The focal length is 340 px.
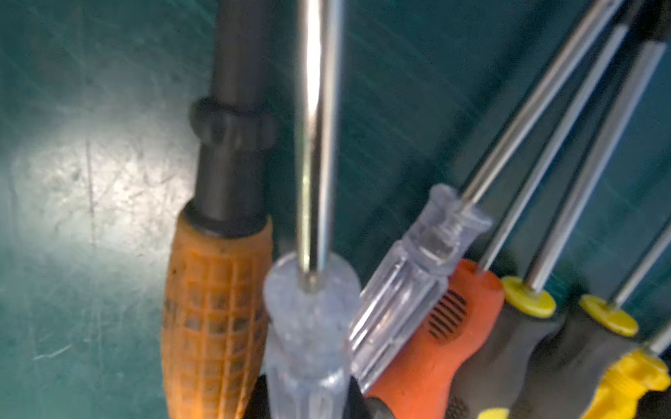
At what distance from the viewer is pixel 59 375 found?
0.10m

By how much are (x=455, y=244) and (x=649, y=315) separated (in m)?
0.10

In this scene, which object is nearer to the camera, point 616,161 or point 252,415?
point 252,415

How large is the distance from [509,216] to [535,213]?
12mm

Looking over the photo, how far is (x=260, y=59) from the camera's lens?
0.198 ft

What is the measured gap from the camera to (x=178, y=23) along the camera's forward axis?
62mm

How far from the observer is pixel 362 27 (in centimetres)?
7.0

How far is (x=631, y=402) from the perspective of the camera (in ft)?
0.41

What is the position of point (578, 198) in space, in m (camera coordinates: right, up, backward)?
(0.060, 0.002, -0.094)

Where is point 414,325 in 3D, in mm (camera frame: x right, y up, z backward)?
(20, -28, -89)

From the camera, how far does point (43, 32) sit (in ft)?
0.19

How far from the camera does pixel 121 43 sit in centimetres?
6.1

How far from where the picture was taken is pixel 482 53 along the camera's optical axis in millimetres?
77

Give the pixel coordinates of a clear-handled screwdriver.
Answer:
(307, 331)

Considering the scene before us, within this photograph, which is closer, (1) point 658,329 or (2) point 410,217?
(2) point 410,217

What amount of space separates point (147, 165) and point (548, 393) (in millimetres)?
132

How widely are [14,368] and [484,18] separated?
15.8cm

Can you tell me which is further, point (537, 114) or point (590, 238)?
point (590, 238)
